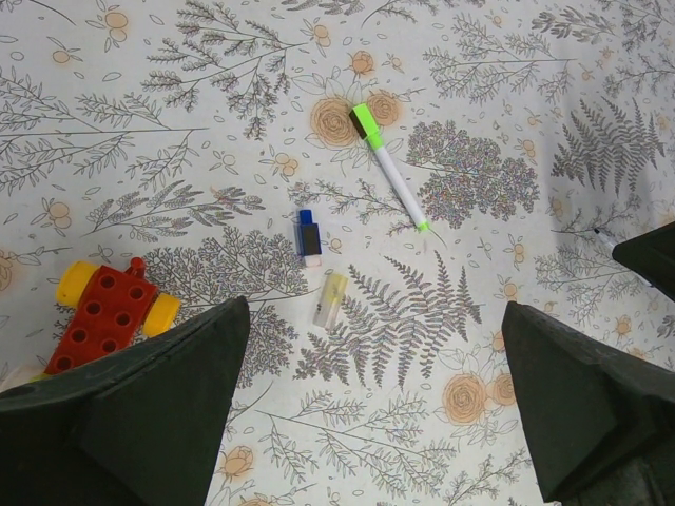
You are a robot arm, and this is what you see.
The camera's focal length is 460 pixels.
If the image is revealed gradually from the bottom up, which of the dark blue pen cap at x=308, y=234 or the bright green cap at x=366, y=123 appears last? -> the bright green cap
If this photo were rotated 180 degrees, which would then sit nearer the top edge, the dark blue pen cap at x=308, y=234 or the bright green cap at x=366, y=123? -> the dark blue pen cap
